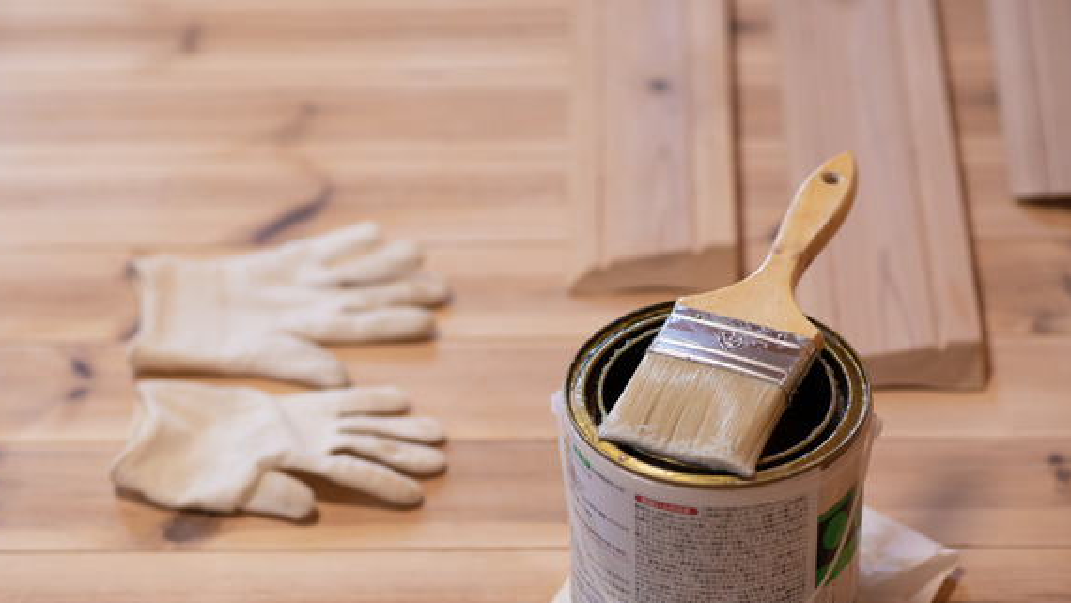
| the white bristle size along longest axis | 7.1 centimetres |
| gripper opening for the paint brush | 6.6 centimetres |
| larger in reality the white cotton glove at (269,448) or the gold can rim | the white cotton glove |
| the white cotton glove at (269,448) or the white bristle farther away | the white cotton glove |
